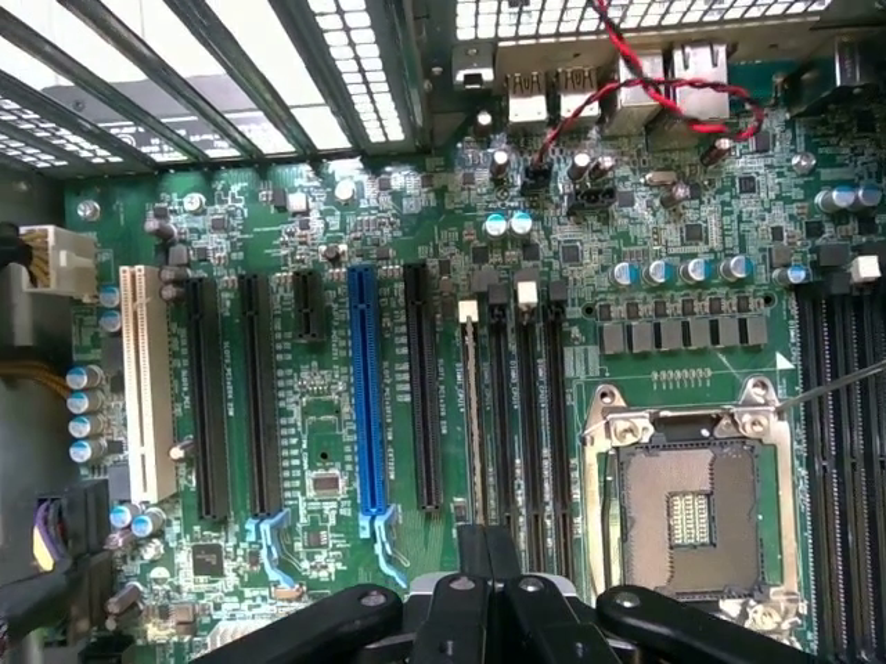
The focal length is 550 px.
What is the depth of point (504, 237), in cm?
20.4
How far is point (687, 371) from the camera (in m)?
0.20
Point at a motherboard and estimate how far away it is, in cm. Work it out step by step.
Location: (382, 356)
Endpoints: (78, 393), (827, 377)
Span in the image = sqrt((827 - 78)^2 + (393 - 377)^2) = 749 px
Actual span: about 27.6 cm
Depth = focal length * actual span / span in the image = 550 * 27.6 / 749 = 20.3 cm
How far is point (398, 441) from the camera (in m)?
0.21
